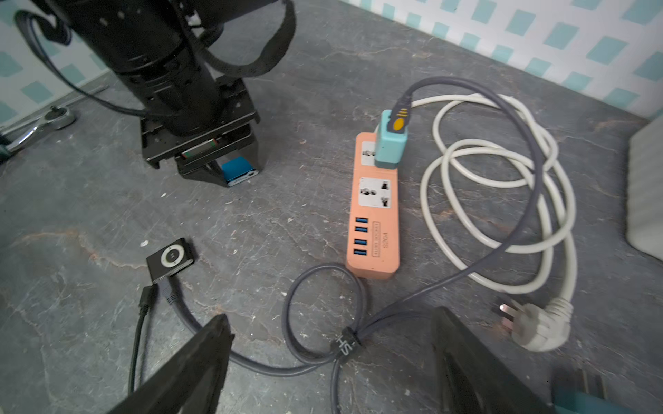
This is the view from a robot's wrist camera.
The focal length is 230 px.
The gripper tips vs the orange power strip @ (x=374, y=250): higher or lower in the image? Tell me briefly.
In the image, the gripper tips appear lower than the orange power strip @ (x=374, y=250).

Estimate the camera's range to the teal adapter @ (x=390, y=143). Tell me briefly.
Maybe 22.9 cm.

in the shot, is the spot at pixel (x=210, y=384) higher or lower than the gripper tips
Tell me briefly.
The spot at pixel (x=210, y=384) is lower in the shot.

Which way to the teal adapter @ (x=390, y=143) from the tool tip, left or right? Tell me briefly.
Should be right.

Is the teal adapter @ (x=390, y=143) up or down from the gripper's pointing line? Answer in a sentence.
It's up.

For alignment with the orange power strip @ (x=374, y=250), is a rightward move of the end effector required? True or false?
true

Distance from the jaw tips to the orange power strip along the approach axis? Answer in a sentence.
The orange power strip is 11.7 cm ahead.

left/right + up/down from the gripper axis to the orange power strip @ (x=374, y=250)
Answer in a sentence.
Go 4.5 cm right and 5.2 cm down.

